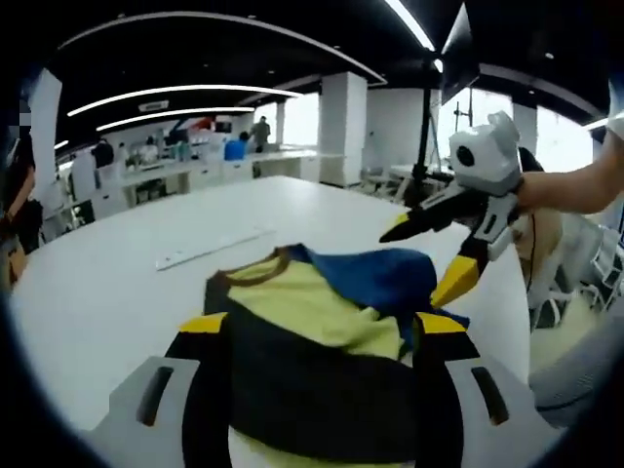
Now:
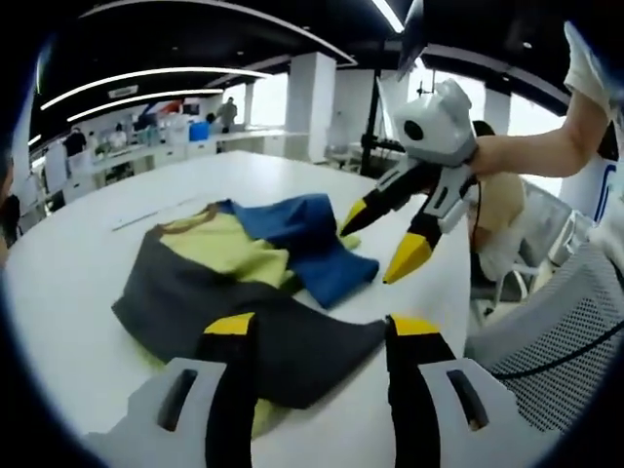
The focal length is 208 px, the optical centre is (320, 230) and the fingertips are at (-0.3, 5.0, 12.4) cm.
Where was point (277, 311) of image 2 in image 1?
[396, 388]
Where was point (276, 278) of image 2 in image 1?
[393, 351]
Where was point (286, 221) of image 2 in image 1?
[379, 279]
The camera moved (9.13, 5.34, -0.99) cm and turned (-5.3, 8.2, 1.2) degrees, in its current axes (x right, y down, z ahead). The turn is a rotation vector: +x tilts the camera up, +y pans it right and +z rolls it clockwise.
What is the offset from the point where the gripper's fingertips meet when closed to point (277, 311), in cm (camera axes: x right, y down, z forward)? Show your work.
Match in image 1: (396, 388)
Lens distortion: too large to triangulate
Depth by eye ≈ 16.8 cm
Right of the camera ≈ -3.8 cm
Down from the camera ≈ 7.1 cm
Offset = (right, down, depth) - fingertips = (-3.8, 7.1, 16.8) - (-0.3, 5.0, 12.4) = (-3.5, 2.1, 4.4) cm
Between the fingers? no
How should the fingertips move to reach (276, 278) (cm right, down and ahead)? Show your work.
Match in image 1: (393, 351)
Lens distortion: too large to triangulate
Depth by eye ≈ 19.6 cm
Right of the camera ≈ -4.3 cm
Down from the camera ≈ 4.7 cm
Offset = (right, down, depth) - fingertips = (-4.3, 4.7, 19.6) - (-0.3, 5.0, 12.4) = (-4.0, -0.3, 7.2) cm
Between the fingers? no
